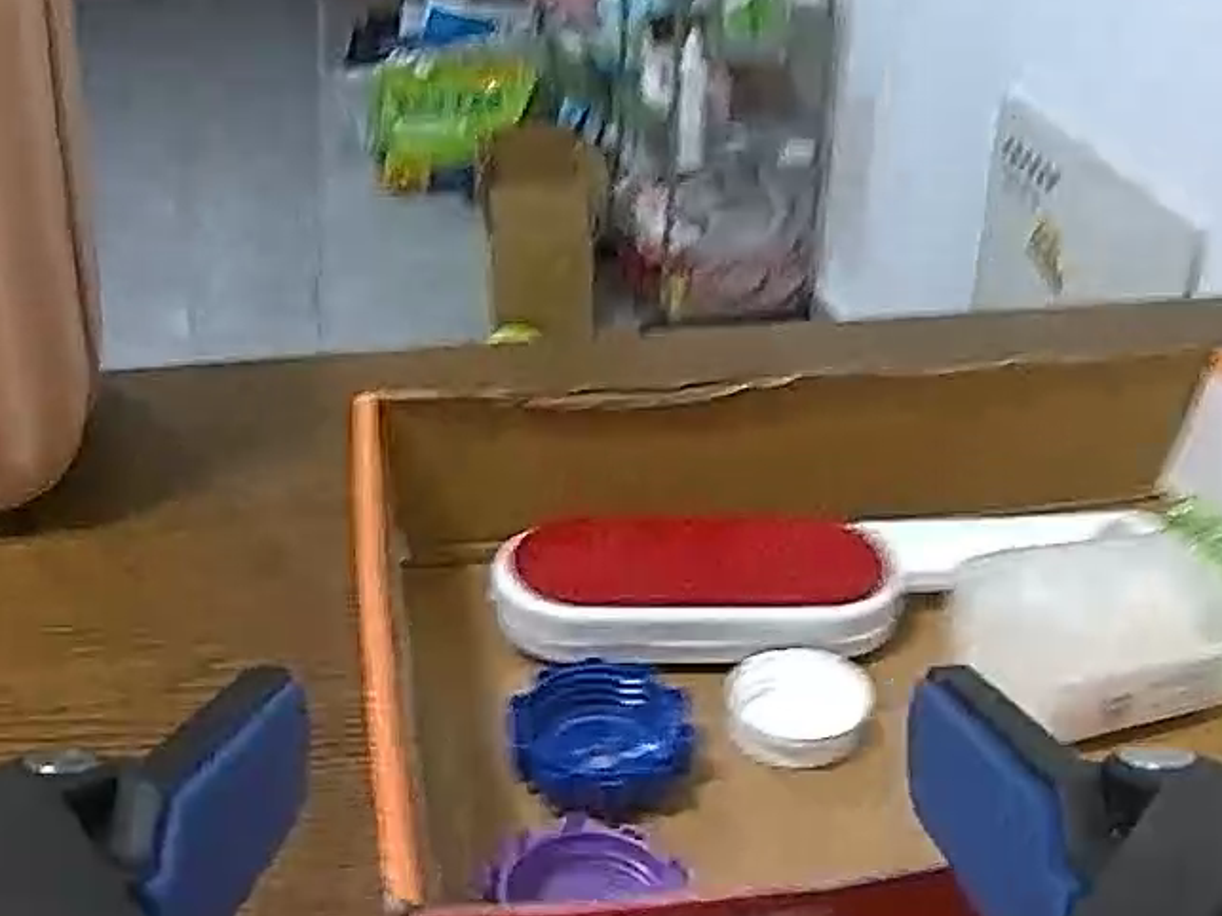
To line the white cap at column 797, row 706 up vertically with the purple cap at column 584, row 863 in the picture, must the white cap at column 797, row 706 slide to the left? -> Yes.
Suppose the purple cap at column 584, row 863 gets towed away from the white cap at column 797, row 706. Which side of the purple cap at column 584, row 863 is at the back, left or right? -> Right.
